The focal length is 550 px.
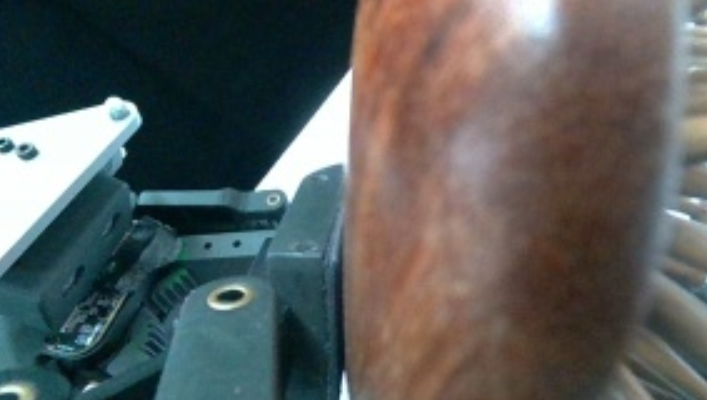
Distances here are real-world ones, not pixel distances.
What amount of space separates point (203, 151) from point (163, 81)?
170mm

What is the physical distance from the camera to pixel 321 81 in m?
1.270

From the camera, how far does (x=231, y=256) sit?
0.187m

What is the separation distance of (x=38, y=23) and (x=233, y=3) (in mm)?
345

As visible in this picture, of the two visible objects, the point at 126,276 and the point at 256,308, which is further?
the point at 126,276

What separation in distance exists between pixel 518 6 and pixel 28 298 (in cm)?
16.7

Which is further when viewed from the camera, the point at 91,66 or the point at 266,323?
the point at 91,66

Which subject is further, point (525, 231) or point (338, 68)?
point (338, 68)

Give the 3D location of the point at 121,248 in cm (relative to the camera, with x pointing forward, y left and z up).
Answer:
(19.3, 7.8, -1.6)

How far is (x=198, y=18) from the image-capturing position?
110.1 cm

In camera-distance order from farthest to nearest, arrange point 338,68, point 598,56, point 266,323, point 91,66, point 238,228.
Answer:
point 338,68, point 91,66, point 238,228, point 266,323, point 598,56

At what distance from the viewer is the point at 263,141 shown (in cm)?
126.2

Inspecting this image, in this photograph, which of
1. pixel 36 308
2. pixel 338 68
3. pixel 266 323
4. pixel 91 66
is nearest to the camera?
pixel 266 323

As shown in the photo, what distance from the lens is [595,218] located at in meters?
0.049

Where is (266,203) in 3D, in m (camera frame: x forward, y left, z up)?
(0.199, 0.031, -0.001)

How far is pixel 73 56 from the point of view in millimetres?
1032

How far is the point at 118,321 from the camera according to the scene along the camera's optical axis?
0.596 ft

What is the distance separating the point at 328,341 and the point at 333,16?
1223 millimetres

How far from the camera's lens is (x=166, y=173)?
1.198 meters

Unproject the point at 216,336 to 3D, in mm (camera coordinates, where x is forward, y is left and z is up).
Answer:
(73, 17, -18)

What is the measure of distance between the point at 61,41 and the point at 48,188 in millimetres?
990

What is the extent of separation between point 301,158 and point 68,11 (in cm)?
73.8

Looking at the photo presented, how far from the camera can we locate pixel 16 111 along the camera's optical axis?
40.55 inches
